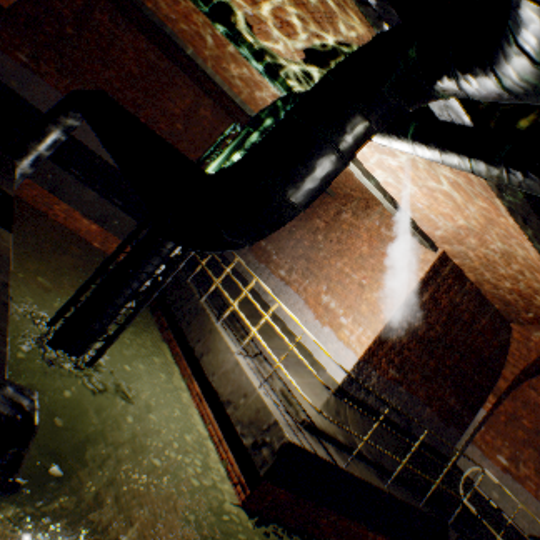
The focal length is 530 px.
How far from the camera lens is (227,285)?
1651 cm

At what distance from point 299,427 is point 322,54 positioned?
632cm

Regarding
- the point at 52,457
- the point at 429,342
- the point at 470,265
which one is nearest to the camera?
the point at 470,265

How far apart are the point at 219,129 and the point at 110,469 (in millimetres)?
11305

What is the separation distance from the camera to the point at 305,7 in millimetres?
6597

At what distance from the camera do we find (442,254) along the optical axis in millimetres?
11885

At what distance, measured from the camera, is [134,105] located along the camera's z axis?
17.8 meters

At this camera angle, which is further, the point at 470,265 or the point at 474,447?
the point at 474,447

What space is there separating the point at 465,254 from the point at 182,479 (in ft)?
22.8

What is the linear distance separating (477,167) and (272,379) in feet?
24.2

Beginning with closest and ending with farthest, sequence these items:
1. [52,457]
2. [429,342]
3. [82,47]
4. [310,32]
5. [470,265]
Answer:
[310,32]
[470,265]
[429,342]
[52,457]
[82,47]

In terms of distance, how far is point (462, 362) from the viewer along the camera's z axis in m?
13.5

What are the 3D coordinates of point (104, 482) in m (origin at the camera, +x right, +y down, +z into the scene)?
(-3.04, 4.02, 12.12)

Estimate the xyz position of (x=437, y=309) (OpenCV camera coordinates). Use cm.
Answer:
(403, 92, 1246)

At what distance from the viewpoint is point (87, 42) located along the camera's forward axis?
1666 centimetres

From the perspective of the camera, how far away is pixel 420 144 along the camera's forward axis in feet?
18.8

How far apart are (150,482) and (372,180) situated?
22.7 ft

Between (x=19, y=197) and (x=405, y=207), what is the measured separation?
416 inches

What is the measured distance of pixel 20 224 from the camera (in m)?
16.0

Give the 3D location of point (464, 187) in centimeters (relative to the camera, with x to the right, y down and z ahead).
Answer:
(313, -131, 806)

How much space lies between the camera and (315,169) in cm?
367

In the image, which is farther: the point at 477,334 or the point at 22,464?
the point at 477,334

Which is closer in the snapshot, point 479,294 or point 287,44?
point 287,44
